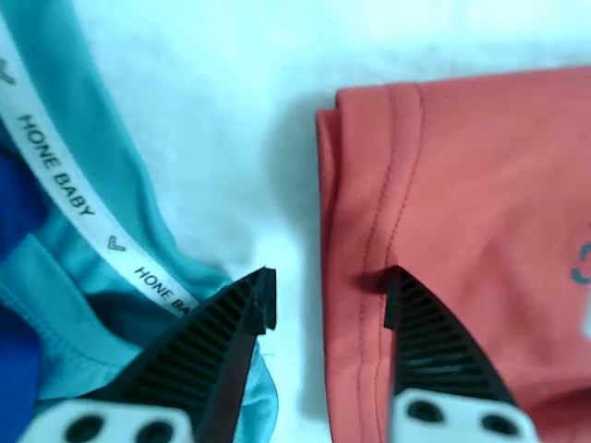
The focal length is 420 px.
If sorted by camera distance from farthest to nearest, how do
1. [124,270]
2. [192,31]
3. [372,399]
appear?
1. [372,399]
2. [124,270]
3. [192,31]

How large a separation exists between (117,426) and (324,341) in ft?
0.253

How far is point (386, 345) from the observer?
0.138 metres

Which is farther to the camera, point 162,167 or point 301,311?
point 301,311

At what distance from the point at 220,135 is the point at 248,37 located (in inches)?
0.97

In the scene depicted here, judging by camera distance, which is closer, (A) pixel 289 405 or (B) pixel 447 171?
(B) pixel 447 171

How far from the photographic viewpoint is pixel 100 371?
0.132 m

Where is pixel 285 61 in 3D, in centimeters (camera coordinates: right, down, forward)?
(-0.2, -3.8, 10.0)

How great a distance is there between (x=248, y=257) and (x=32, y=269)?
6.1 cm

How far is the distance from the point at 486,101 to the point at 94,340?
12.7 centimetres

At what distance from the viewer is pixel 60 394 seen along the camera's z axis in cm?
13.8

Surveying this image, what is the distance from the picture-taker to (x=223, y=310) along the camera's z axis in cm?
10.7

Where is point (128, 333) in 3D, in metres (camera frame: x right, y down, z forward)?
(-0.051, 0.035, 0.129)

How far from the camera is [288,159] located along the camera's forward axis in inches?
4.40

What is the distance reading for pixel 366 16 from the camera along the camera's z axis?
3.76 inches

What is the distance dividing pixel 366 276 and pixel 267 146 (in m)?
0.049

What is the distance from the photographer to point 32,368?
0.419 feet

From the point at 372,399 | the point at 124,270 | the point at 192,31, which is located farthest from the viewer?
the point at 372,399

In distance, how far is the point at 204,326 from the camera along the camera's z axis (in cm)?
10.1

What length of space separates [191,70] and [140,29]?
0.54 inches

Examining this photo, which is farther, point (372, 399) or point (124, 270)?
point (372, 399)

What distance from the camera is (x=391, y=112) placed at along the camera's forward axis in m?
0.106

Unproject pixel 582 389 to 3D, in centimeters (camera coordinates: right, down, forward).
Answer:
(10.4, 6.1, 15.0)
